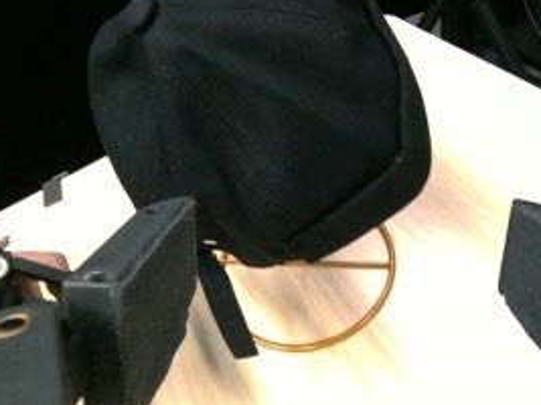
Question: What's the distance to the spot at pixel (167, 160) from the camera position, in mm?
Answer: approximately 208 millimeters

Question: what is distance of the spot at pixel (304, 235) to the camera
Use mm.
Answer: approximately 209 millimeters

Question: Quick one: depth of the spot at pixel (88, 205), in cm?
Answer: approximately 52.5 centimeters

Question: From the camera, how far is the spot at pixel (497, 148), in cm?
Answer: approximately 41.1 centimeters

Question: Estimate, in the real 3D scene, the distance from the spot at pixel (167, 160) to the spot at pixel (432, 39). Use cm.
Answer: approximately 47.3 centimeters

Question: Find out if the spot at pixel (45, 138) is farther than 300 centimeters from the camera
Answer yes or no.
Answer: no

